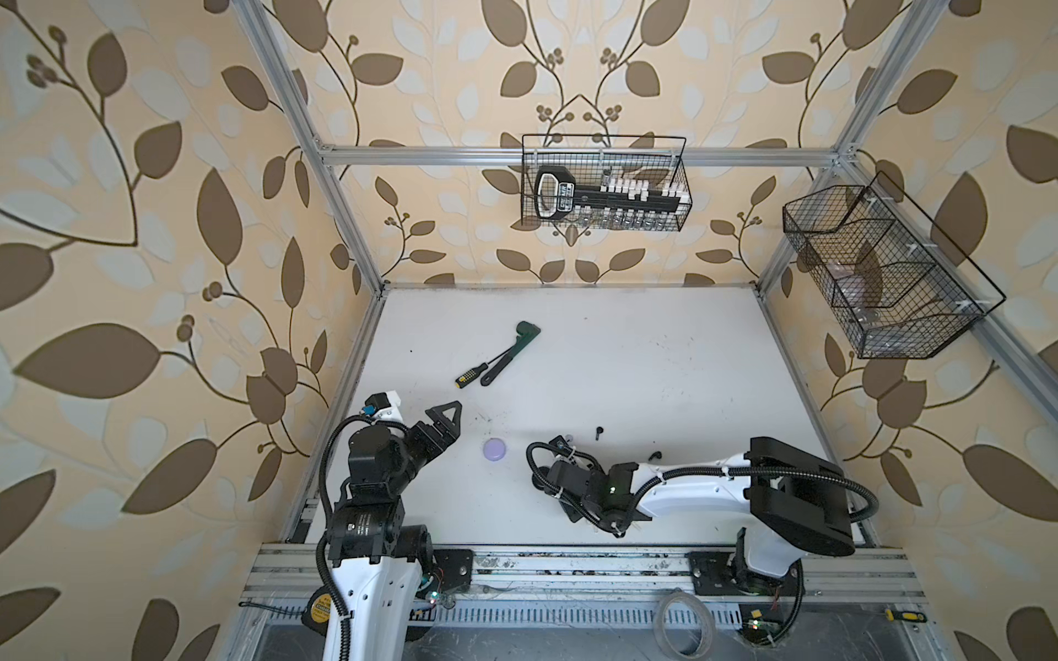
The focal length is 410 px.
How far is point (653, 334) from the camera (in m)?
1.11
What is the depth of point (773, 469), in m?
0.51
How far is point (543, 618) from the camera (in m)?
0.71
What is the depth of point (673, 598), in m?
0.69
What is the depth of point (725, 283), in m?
1.25
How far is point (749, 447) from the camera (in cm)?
48.6
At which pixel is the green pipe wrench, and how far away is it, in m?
(528, 332), 1.097 m
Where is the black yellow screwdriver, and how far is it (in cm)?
(471, 374), 100.8 cm
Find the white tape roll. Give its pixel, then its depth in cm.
(659, 611), 67.8 cm
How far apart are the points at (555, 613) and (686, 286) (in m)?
0.93
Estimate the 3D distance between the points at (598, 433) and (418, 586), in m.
0.46
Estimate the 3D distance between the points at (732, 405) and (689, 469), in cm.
51.0
